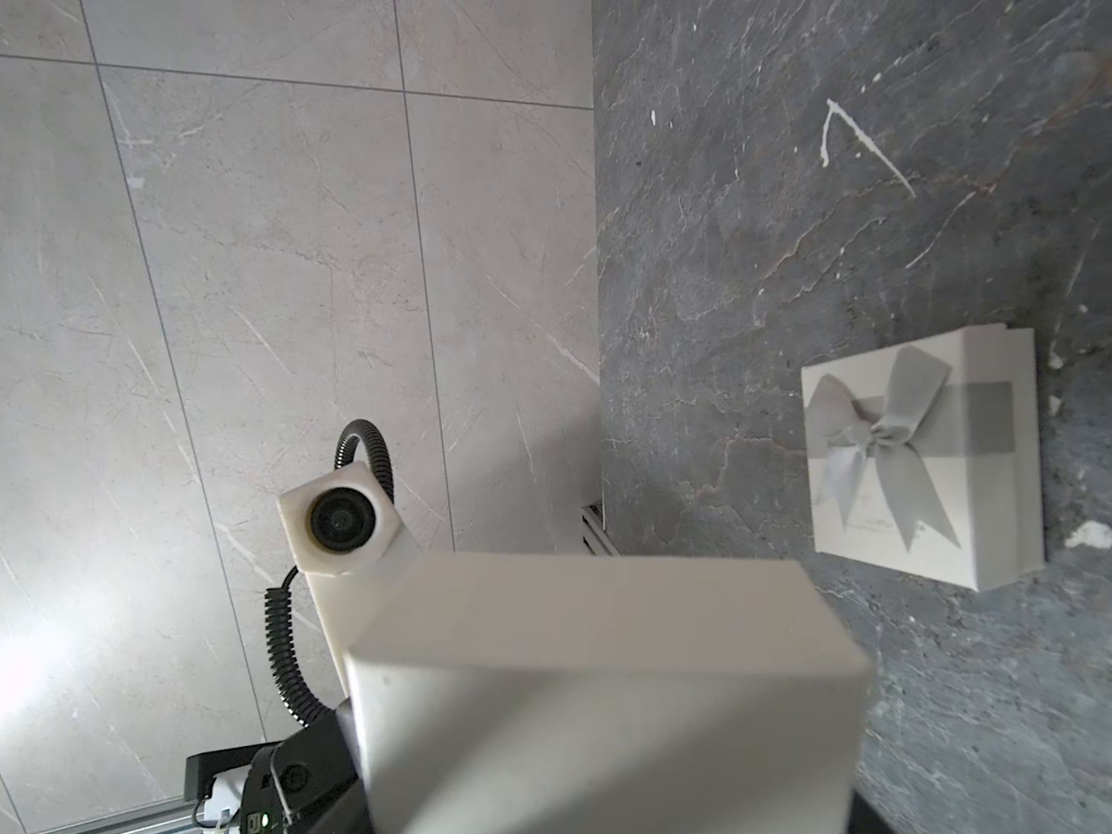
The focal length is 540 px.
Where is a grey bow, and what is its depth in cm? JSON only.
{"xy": [861, 440], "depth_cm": 19.5}
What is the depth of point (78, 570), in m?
0.573
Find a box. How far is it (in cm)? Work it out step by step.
Location: (920, 417)
Opposite edges: (916, 341), (931, 578)
Size in pixels = √((931 − 916)² + (578 − 341)²) = 237 px
Real size ≈ 7.4 cm
Depth = focal length × real size ÷ size in pixels = 540 × 7.4 ÷ 237 = 16.9 cm
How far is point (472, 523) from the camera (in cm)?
69.0
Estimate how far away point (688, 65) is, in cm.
34.4
